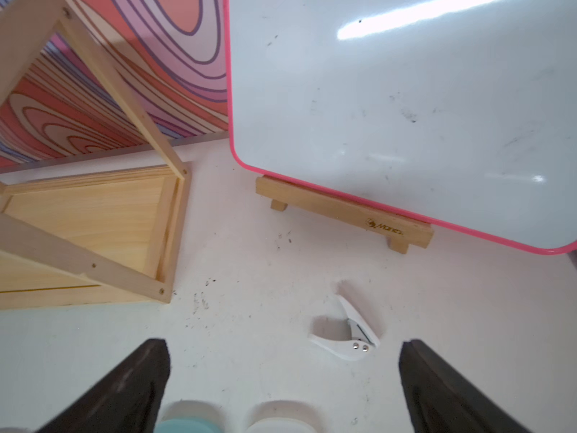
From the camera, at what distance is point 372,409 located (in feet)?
0.747

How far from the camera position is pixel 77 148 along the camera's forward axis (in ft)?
1.489

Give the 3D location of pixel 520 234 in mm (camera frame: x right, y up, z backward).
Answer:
(211, -15, -219)

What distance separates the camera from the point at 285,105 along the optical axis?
249 mm

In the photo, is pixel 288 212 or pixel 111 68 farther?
pixel 288 212

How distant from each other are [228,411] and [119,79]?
32.8 centimetres

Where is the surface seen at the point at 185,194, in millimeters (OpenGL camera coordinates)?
(-151, 30, -354)

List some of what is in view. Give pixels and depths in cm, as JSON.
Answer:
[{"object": "pink-rimmed whiteboard", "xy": [422, 113], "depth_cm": 20.6}]

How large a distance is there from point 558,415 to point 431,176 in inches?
8.60

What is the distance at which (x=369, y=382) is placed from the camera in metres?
0.237

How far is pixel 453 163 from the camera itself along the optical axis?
0.704 ft

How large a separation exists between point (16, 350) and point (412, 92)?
506 millimetres

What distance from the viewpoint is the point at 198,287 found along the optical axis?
301 mm

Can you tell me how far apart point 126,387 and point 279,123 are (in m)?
0.239

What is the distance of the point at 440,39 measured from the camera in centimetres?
18.0

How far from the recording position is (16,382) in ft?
0.905

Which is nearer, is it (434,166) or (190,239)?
(434,166)

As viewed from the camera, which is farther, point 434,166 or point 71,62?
point 71,62
